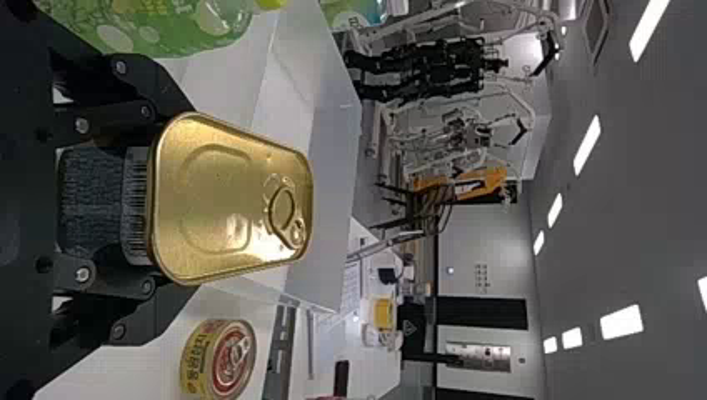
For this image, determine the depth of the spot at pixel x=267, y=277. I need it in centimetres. 44.6 cm.
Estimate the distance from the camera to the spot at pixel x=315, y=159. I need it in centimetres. 55.8 cm.
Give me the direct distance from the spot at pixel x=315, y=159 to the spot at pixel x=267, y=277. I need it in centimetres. 19.9 cm.
